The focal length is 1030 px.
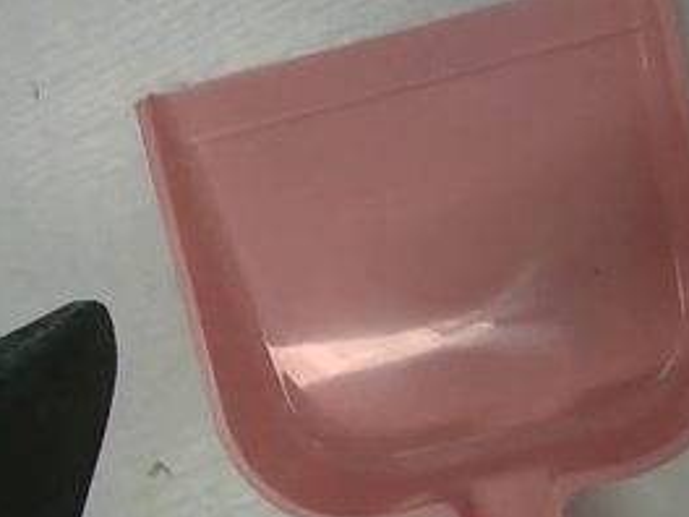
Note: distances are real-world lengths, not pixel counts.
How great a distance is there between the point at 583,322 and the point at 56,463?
18.3cm

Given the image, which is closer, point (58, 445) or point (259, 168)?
point (58, 445)

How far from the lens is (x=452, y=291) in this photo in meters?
0.29

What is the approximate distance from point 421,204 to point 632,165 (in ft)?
0.19

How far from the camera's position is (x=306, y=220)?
291 mm

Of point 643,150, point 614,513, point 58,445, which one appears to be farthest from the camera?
point 614,513

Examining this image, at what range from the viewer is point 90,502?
0.32 m

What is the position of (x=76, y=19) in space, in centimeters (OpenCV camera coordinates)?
(-7.4, -6.7, 29.2)

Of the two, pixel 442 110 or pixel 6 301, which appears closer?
pixel 442 110

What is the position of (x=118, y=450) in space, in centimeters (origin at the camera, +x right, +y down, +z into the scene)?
(-6.6, 5.6, 31.4)

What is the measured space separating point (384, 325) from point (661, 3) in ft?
0.38

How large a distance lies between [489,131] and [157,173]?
0.297 ft

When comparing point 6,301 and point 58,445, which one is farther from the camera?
point 6,301

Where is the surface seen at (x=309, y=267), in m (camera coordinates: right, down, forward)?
(-0.009, 0.002, 0.294)

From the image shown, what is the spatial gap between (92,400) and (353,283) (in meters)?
0.15

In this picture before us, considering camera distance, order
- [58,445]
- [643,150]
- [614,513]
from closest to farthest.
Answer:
[58,445]
[643,150]
[614,513]

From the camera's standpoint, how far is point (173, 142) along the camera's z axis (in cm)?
29.3

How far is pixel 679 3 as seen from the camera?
263 millimetres

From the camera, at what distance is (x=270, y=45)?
28.4cm

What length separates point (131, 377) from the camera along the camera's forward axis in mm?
309

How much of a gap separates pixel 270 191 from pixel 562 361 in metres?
0.10

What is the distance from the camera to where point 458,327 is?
29.0cm

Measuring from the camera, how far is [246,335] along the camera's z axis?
0.975 ft
